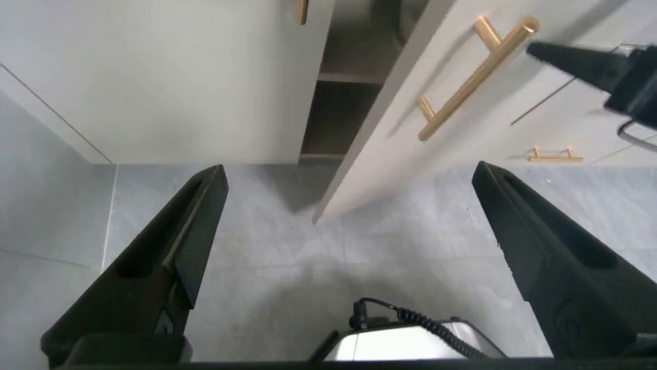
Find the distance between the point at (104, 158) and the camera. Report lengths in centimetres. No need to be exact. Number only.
65

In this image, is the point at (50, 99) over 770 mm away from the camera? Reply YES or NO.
NO

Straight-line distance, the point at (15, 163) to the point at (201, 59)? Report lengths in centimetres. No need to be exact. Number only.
32

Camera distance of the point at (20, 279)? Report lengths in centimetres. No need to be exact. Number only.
49

